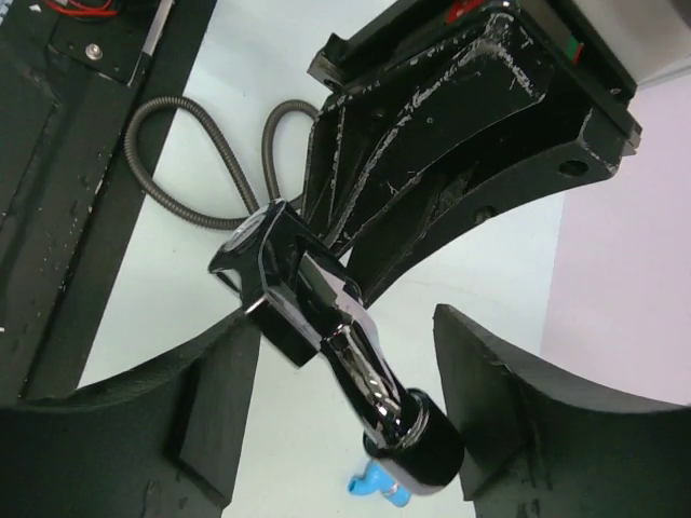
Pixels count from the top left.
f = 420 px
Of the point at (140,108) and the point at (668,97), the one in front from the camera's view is the point at (140,108).
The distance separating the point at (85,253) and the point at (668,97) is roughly 90.8 centimetres.
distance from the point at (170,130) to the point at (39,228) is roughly 15.9 centimetres
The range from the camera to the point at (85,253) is 40.5 centimetres.
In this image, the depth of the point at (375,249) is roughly 16.3 centimetres.
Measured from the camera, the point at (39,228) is 38.2 centimetres away.
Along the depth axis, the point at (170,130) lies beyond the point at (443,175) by 30.5 centimetres.
